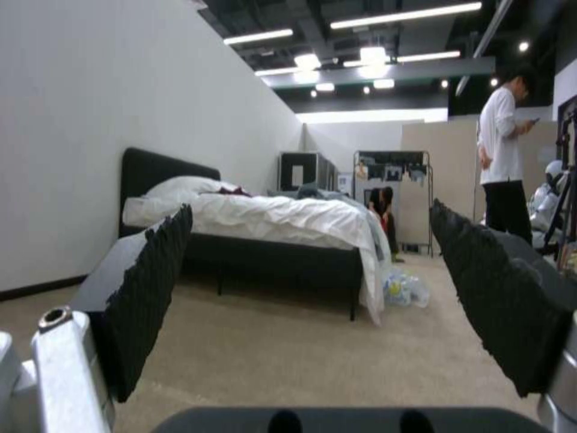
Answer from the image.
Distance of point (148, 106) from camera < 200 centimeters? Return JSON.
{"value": false}
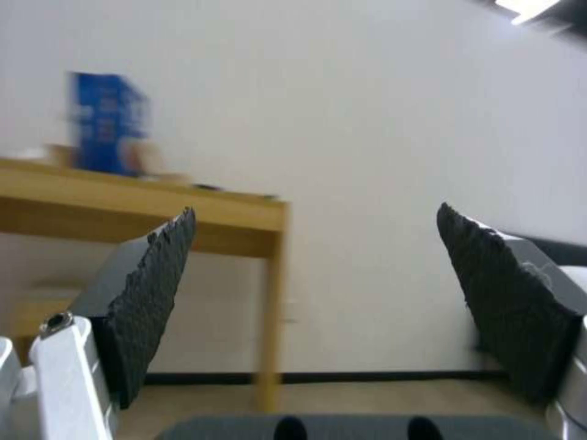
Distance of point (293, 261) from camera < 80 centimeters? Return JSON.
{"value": false}
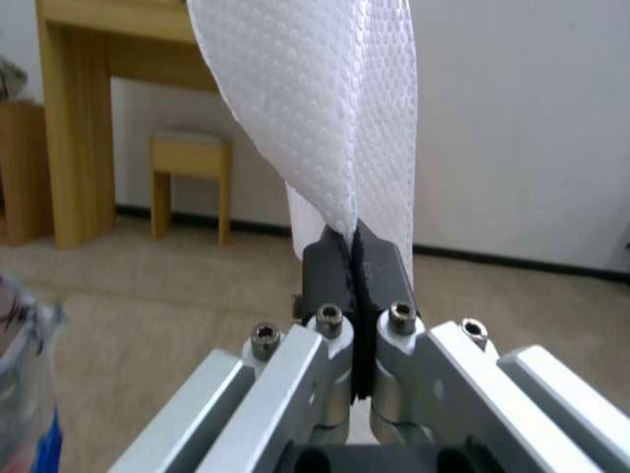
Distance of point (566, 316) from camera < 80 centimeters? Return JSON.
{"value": false}
